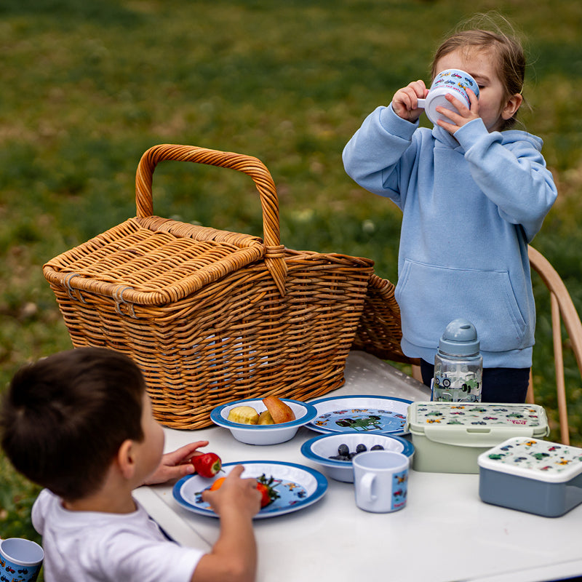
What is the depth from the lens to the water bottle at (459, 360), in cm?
236.2
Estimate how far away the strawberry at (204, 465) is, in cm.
224.2
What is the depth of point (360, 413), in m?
2.493
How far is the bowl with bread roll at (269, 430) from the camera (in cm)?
240.4
